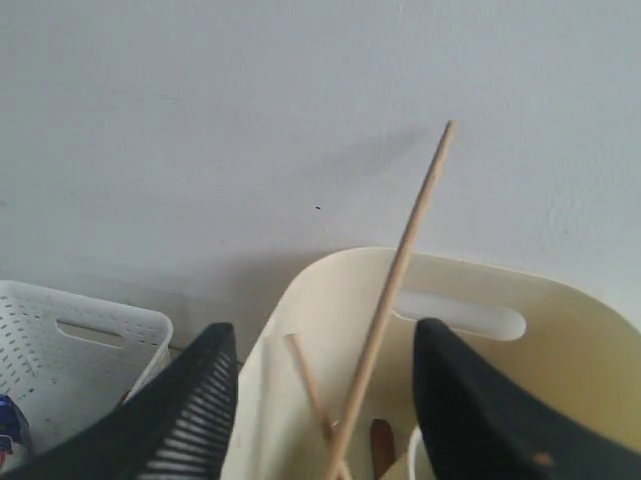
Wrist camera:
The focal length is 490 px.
Distance from the spot at pixel (x=91, y=39) to the spot at pixel (x=444, y=349)?
A) 0.24 meters B) 0.11 meters
Answer:
A) 0.24 meters
what depth is the spot at pixel (x=413, y=282) at
A) 0.29 meters B) 0.55 meters C) 1.04 meters
Answer:
A) 0.29 meters
How much larger is the depth of the spot at pixel (x=200, y=163) than that of the spot at pixel (x=444, y=349)?
A) 0.33 meters B) 0.60 meters C) 1.06 meters D) 0.19 meters
Answer:
D) 0.19 meters
